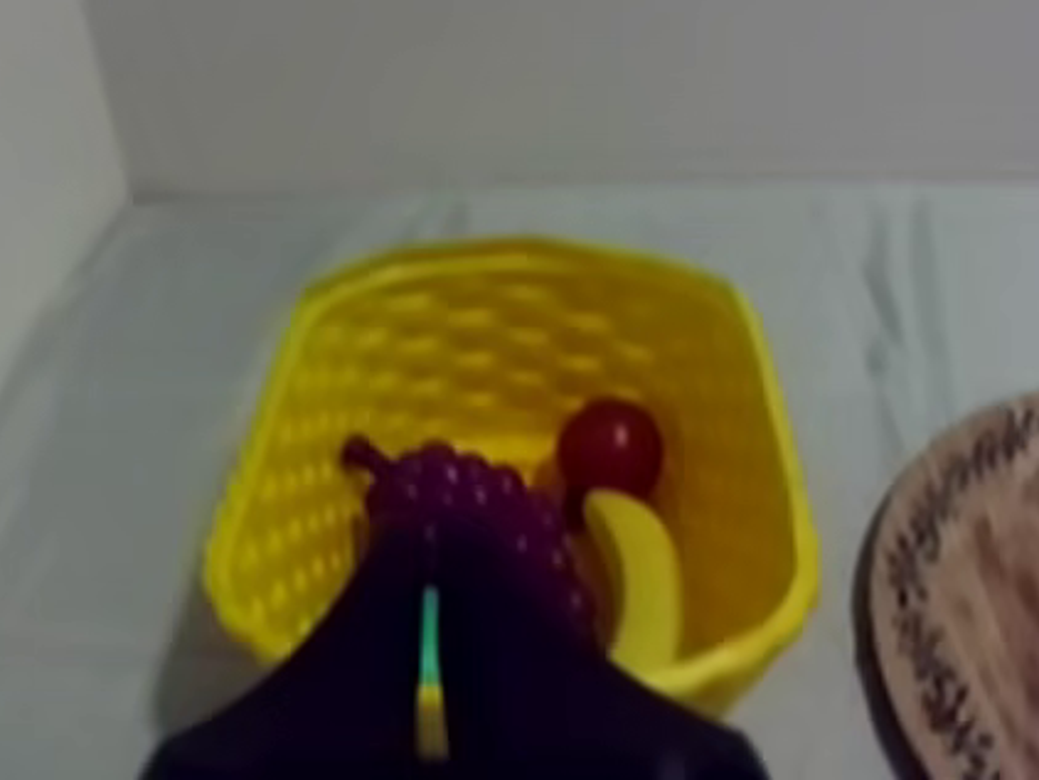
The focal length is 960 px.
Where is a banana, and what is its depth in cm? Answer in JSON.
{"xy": [641, 572], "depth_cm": 35.5}
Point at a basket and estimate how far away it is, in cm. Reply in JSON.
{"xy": [318, 446], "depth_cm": 41.0}
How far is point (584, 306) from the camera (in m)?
0.45
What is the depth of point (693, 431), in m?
0.40
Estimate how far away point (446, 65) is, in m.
0.69
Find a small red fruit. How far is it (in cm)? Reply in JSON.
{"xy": [609, 446], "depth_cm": 42.1}
